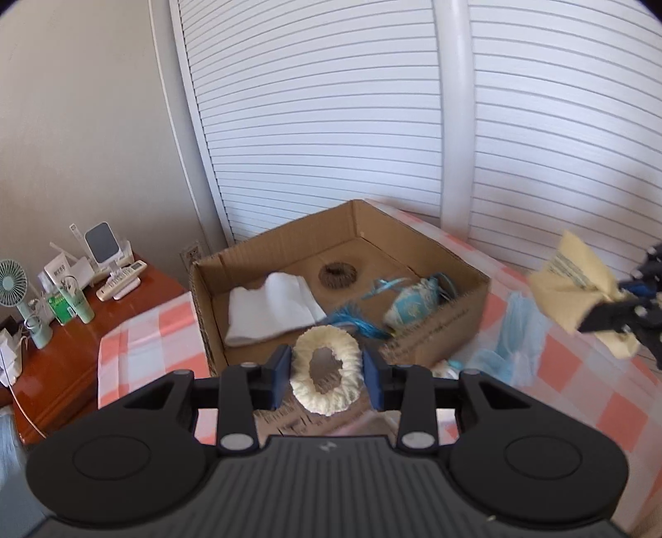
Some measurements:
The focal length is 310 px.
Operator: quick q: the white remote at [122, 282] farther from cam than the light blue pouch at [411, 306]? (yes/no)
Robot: yes
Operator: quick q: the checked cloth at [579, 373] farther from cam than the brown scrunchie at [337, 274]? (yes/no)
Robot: no
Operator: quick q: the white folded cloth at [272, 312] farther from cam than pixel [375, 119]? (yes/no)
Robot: no
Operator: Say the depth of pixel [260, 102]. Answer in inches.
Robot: around 24.5 inches
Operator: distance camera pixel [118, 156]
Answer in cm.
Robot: around 68.2 centimeters
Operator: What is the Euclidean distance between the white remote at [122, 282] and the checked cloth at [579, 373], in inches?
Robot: around 30.9 inches
